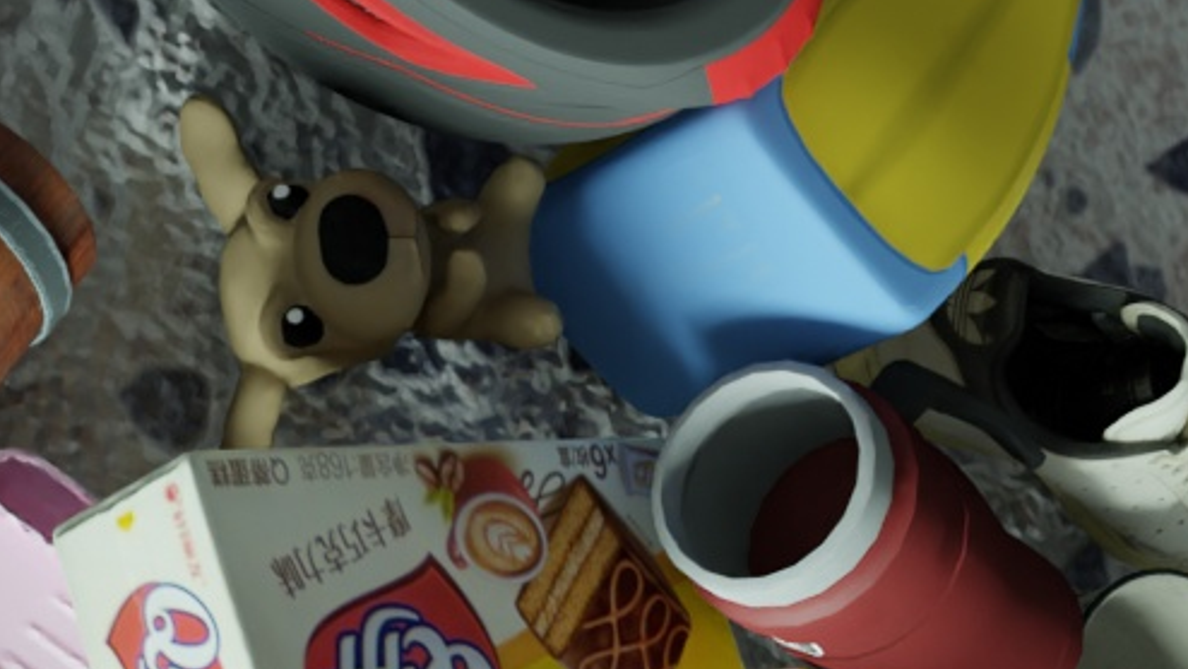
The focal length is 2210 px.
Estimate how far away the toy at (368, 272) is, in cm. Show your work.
Opposite edges: (191, 176), (545, 176)
Actual span ≈ 11.4 cm
Apparent span = 545 - 191 = 354 px
Distance from the camera = focal length × actual span / apparent span = 2210 × 11.4 / 354 = 71.2 cm
